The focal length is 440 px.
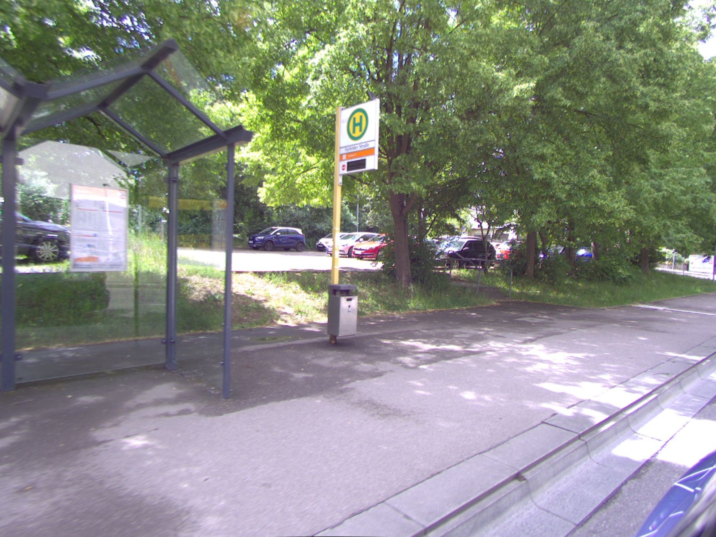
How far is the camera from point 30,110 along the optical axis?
9.32ft

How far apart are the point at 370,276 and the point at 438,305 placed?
2.87 metres

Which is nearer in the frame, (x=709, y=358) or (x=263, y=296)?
(x=709, y=358)

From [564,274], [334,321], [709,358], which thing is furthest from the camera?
[564,274]

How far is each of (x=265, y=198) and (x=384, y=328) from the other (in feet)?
27.9

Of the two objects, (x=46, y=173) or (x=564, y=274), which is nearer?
(x=46, y=173)

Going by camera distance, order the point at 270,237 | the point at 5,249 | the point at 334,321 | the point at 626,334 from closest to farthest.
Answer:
the point at 5,249 → the point at 334,321 → the point at 626,334 → the point at 270,237

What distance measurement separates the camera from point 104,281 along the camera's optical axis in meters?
8.47

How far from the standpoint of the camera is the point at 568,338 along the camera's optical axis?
779cm

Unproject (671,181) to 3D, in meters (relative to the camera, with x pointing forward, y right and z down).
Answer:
(12.98, 8.77, -2.35)

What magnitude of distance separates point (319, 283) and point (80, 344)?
667cm

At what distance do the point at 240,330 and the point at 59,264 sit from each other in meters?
6.83

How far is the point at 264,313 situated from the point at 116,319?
8.65 feet

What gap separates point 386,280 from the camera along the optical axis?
13666mm

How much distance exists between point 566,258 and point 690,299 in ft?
15.0

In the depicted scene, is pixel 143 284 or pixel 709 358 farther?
pixel 143 284

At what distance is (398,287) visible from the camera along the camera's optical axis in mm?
13129

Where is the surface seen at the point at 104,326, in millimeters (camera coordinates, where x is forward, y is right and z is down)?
(6614, -3891, 864)

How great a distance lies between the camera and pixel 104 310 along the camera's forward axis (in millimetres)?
7599

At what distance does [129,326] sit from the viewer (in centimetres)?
690

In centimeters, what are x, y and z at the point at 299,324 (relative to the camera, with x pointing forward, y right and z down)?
(817, -109, 100)

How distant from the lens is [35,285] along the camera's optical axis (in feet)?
24.5

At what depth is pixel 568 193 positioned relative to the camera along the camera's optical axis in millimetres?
10800
